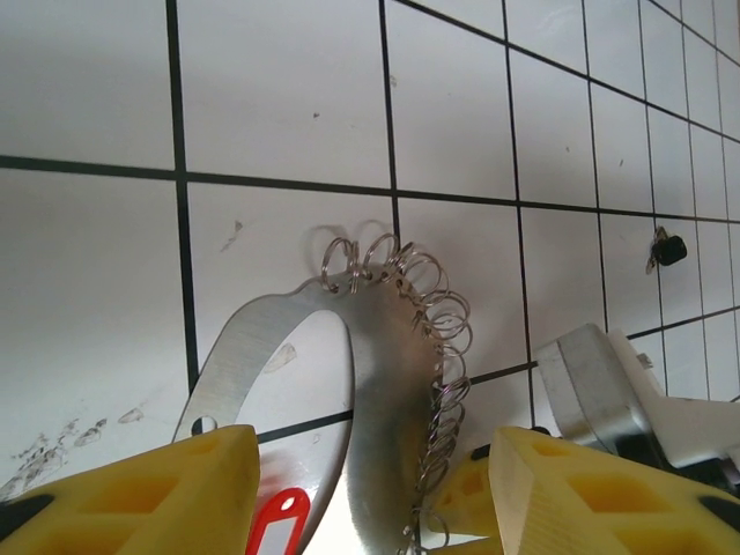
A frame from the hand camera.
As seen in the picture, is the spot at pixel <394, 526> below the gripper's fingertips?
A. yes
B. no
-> A
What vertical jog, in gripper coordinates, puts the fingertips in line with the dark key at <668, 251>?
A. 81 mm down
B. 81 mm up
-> A
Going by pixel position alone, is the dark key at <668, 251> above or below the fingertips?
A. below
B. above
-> B
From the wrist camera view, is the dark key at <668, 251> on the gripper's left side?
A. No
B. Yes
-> A
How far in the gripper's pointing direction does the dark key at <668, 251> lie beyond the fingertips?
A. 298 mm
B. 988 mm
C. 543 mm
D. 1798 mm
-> A
